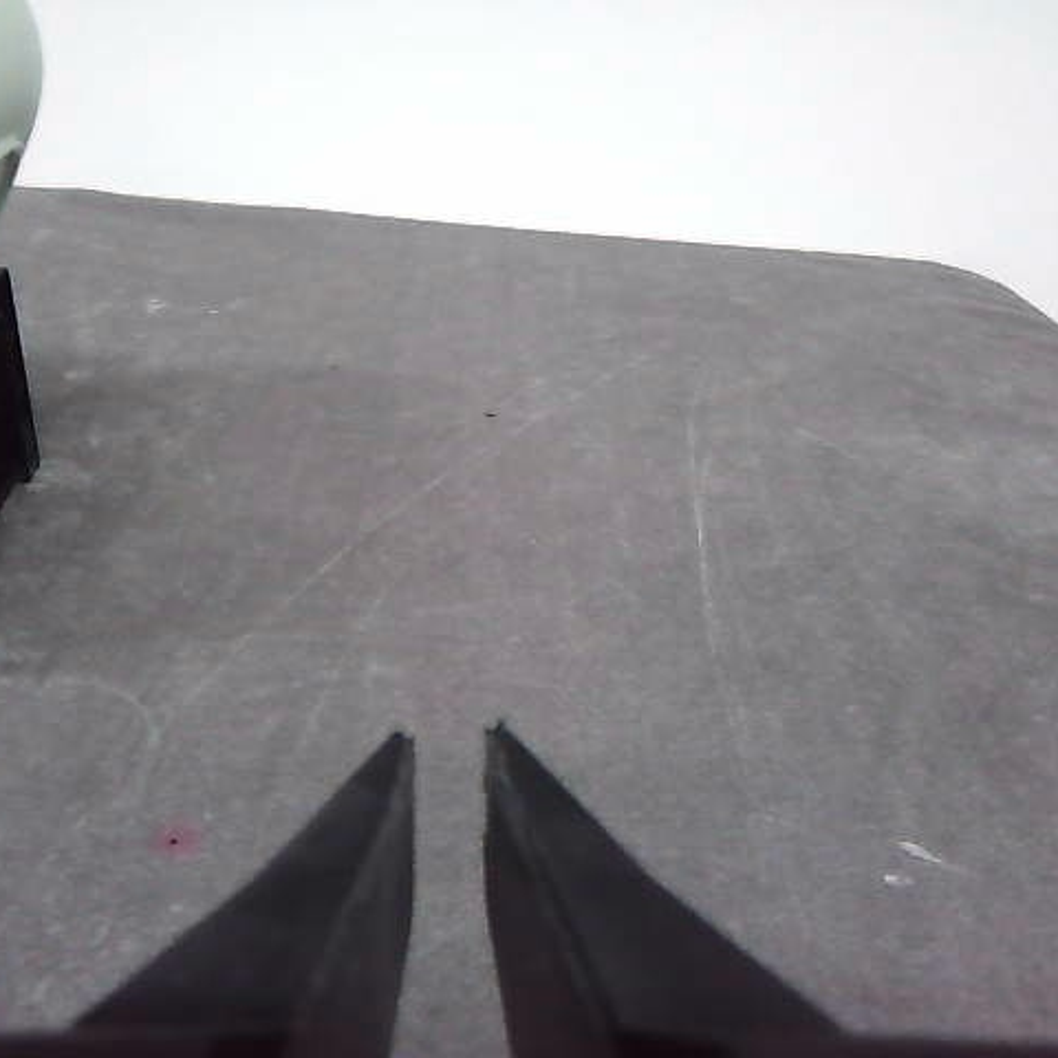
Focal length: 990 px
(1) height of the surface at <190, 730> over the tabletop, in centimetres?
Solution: 0.0 centimetres.
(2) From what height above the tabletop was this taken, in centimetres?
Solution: 20.7 centimetres.
